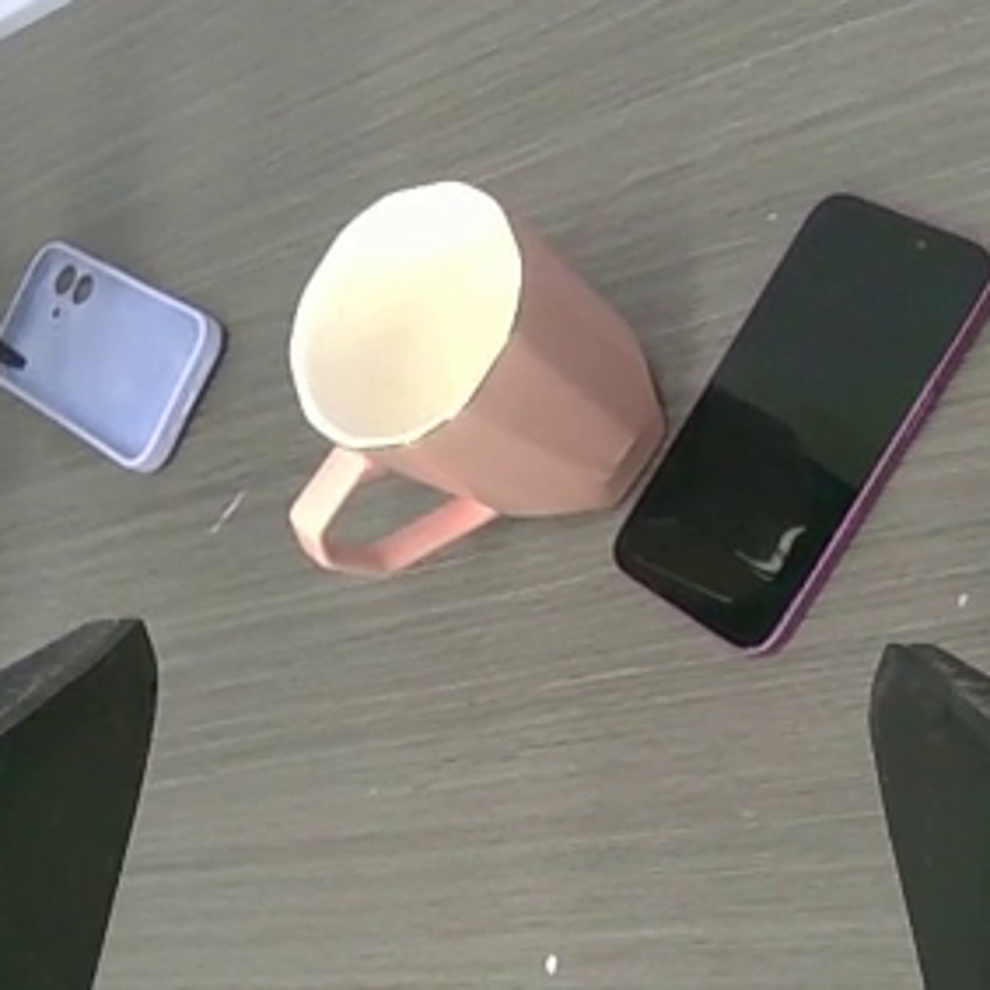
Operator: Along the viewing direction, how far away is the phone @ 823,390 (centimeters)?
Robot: 43.2 centimeters
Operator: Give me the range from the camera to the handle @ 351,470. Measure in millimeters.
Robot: 406 millimeters
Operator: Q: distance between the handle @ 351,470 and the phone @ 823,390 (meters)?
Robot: 0.150 meters
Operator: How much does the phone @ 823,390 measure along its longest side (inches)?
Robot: 5.6 inches
